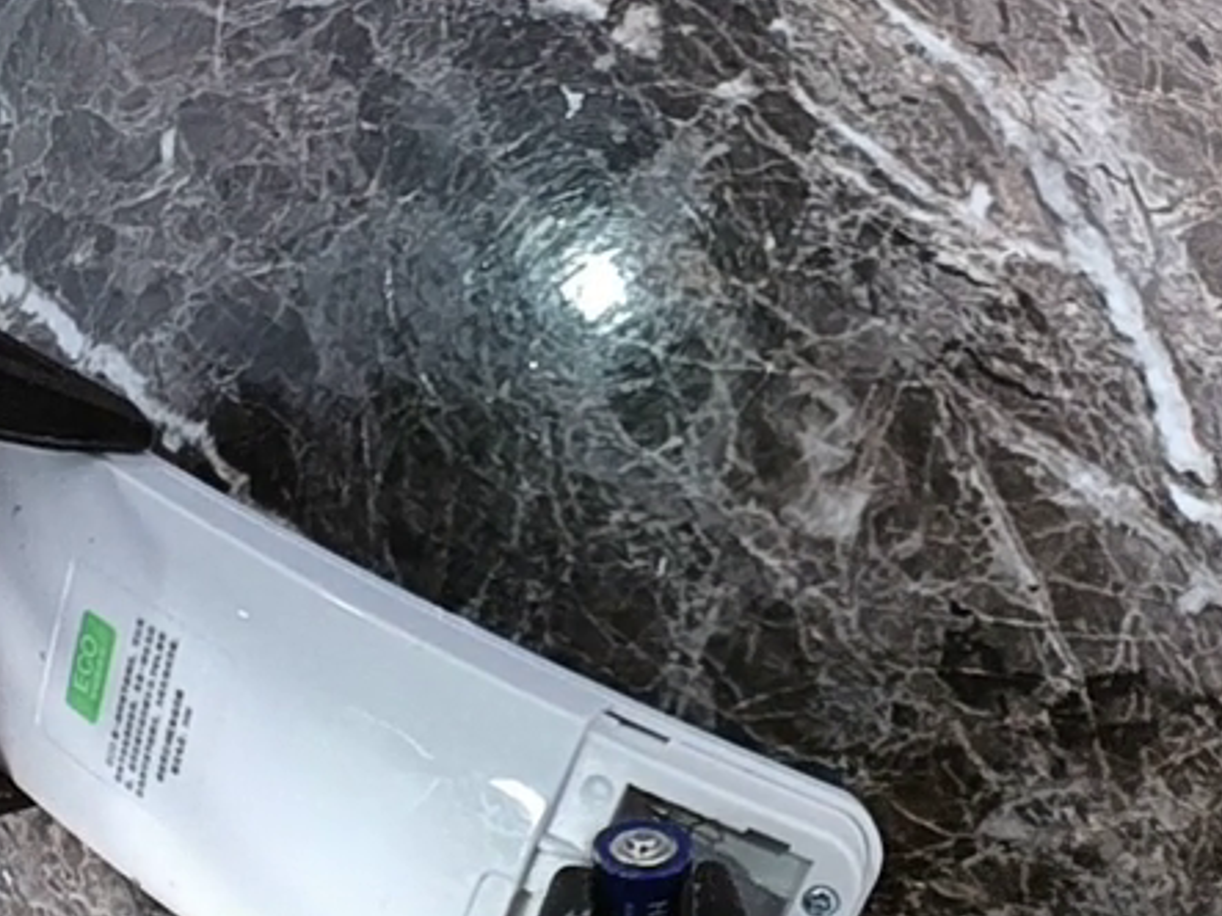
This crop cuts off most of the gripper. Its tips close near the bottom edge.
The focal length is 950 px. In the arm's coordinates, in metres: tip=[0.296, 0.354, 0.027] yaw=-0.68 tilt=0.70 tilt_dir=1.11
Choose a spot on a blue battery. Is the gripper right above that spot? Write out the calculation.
Blue battery: pixel (641, 856)
Spot straight below the gripper: (639, 904)
Error right in the image ≈ 0.002 m
Error up in the image ≈ 0.008 m
Image right, in the arm's axes = (cos(yaw), sin(yaw)) = (cos(-0.68), sin(-0.68)) = (0.778, -0.629)
Image up, in the arm's axes = (-sin(yaw), cos(yaw)) = (0.629, 0.778)
Move = error right * image right + error up * image up = 0.002 * (0.778, -0.629) + 0.008 * (0.629, 0.778) = (0.007, 0.005) m
Target = tip + move = (0.296, 0.354) + (0.007, 0.005) = (0.303, 0.359) m
Distance to move = sqrt(0.007^2 + 0.005^2) = 0.009 m
Lined up (within 0.02 m)? 0.009 < 0.02, so yes
